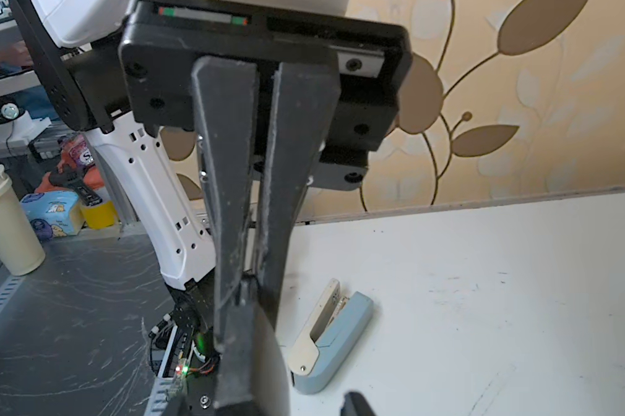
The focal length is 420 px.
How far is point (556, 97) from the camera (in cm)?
69.4
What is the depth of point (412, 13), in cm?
64.5
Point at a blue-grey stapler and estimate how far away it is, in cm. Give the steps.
Location: (341, 316)
Opposite edges: (298, 390), (353, 294)
Size in pixels = √((353 - 298)² + (390 - 294)²) = 111 px
Real size ≈ 14.1 cm
Depth = focal length · real size / size in pixels = 420 · 14.1 / 111 = 53.4 cm
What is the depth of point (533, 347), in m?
0.510
